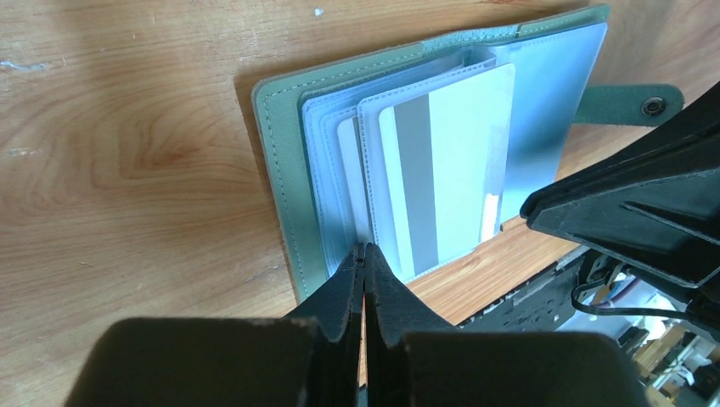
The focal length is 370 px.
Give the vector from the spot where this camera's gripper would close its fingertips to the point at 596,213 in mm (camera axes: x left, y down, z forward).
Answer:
(-98, -15, 4)

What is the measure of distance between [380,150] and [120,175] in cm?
7.5

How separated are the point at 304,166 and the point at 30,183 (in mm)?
67

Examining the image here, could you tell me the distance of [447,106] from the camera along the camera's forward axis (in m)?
0.124

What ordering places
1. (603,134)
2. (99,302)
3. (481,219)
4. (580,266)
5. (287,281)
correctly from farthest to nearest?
(580,266)
(603,134)
(481,219)
(287,281)
(99,302)

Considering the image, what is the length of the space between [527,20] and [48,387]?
0.213 metres

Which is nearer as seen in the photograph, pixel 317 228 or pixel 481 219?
pixel 317 228

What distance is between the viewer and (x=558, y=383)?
0.098ft

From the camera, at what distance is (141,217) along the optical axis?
102 millimetres

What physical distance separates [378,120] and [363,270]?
47mm

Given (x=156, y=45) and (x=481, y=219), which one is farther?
(x=481, y=219)

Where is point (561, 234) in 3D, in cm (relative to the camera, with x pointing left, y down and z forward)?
(-8.6, 1.2, 16.1)

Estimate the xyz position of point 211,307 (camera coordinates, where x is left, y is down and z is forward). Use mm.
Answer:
(56, 36, 131)

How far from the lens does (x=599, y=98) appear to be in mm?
185

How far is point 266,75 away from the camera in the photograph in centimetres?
10.3

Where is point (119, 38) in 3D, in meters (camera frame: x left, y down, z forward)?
(0.055, -0.038, 0.081)

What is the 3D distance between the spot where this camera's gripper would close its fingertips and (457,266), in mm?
87

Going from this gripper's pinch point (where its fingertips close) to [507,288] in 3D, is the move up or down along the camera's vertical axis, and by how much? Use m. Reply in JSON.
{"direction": "down", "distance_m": 0.044}

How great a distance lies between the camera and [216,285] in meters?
0.128

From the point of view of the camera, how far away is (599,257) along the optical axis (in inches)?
12.95

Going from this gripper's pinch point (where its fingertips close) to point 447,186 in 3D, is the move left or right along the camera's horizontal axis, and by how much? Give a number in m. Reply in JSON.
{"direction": "right", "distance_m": 0.033}

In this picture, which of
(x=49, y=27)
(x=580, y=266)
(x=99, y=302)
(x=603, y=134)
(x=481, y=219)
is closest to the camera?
(x=49, y=27)

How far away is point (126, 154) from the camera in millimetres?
93

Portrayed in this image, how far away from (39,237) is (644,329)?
84.4cm

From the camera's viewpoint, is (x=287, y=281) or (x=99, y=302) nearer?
(x=99, y=302)

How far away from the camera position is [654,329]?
2.204ft

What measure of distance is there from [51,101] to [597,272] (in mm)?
398
